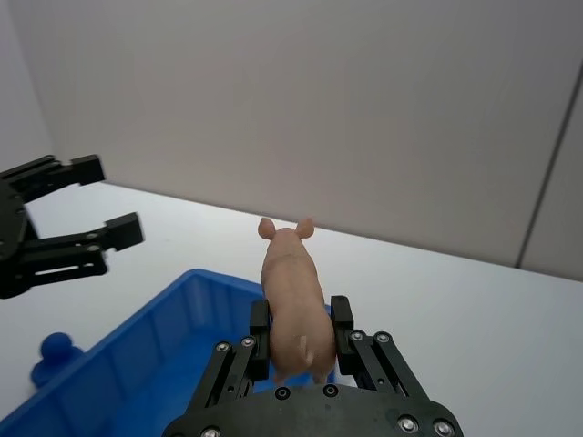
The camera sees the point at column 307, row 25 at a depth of 49 centimeters.
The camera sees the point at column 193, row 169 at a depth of 68 centimeters.
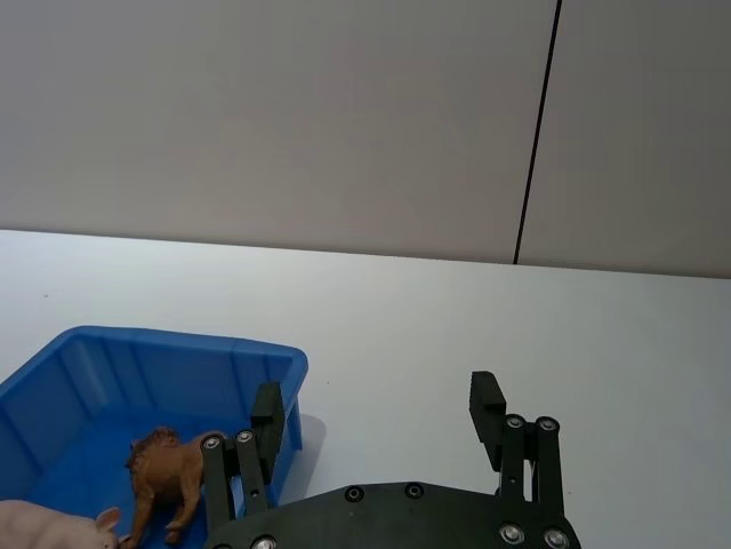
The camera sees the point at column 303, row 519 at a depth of 11 centimeters.
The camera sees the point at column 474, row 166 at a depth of 47 centimeters.
